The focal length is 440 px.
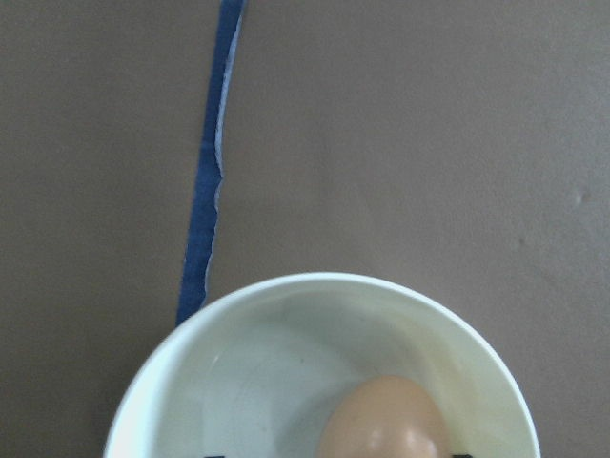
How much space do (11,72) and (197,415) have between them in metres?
0.142

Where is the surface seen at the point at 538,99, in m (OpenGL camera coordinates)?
(0.090, 0.051, -0.171)

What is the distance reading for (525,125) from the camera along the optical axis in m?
0.171

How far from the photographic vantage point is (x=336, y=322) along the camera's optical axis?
0.163 meters

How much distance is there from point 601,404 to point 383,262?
103 mm

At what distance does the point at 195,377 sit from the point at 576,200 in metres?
0.159

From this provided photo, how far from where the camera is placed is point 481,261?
171 millimetres

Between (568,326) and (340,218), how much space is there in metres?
0.099

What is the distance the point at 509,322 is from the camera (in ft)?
0.562

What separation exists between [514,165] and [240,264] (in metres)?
0.111

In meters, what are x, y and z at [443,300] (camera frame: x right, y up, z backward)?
(0.053, -0.026, -0.170)

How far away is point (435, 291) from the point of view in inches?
6.68

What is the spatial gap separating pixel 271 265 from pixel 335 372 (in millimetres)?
47

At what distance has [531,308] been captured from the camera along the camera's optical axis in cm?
17.2

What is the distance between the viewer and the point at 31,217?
16.2 cm

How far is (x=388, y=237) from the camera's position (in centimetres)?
16.9

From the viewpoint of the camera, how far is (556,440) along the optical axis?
6.78 inches

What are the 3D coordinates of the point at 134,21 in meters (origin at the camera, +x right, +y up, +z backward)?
(-0.063, 0.078, -0.163)
